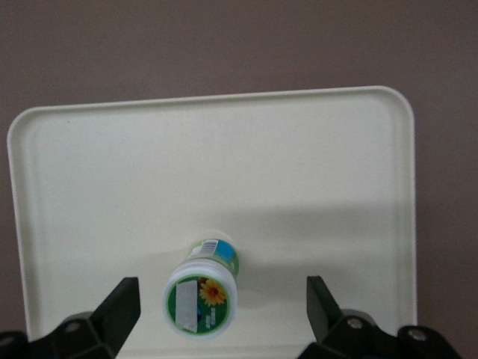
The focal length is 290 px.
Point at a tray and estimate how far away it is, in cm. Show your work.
Position in the image: (302, 175)
Opposite edges: (19, 241), (414, 217)
Size in pixels = √((414 - 19)² + (241 - 217)²) = 396 px
Real size ≈ 39.2 cm
Depth = focal length · real size / size in pixels = 290 · 39.2 / 396 = 28.7 cm
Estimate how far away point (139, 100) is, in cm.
28.1
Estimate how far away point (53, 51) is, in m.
0.28
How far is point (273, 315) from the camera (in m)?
0.29
